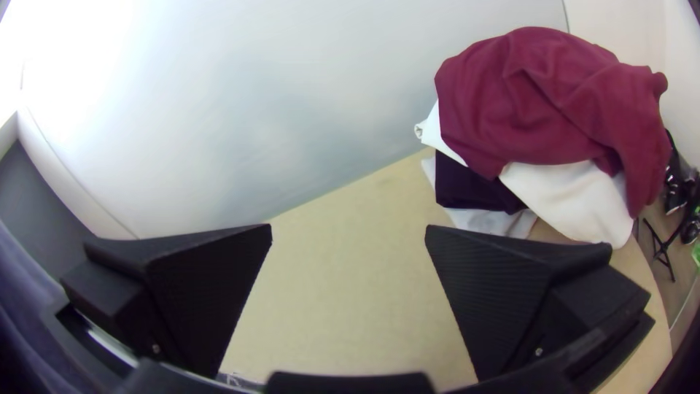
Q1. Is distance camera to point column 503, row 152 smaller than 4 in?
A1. no

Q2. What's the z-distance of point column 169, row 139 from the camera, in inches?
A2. 21.9 in

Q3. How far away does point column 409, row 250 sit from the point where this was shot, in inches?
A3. 13.2 in

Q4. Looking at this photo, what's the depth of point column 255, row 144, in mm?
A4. 584 mm

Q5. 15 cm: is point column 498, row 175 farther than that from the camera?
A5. yes

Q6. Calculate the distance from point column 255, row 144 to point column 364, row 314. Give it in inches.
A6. 18.1 in

